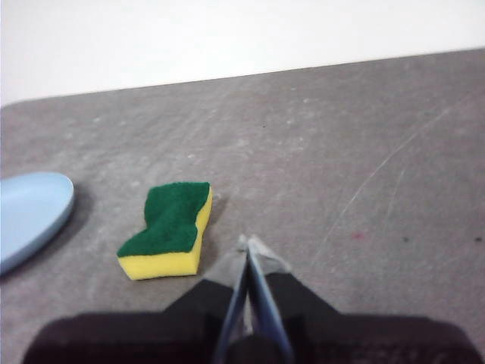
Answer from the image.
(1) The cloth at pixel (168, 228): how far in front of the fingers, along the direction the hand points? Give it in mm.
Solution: 149 mm
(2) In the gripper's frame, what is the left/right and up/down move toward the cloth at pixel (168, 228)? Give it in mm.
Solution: 70 mm to the left and 75 mm down
